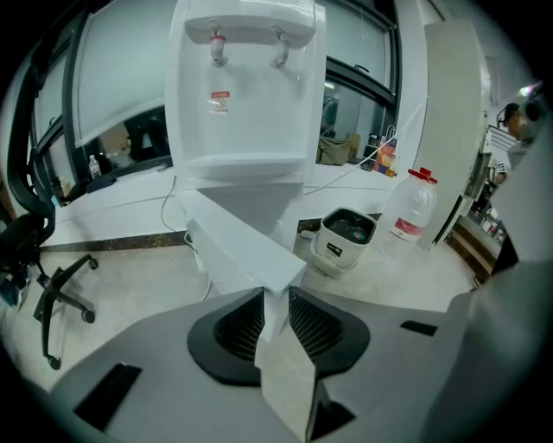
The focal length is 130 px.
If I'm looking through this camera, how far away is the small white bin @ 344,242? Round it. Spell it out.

Forty-two centimetres

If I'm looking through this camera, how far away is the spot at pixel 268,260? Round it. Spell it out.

Twelve centimetres

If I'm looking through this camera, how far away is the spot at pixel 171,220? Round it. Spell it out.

Fifty-four centimetres

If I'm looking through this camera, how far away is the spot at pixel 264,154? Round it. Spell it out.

Twenty-six centimetres

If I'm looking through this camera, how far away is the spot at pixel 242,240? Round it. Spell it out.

Fourteen centimetres

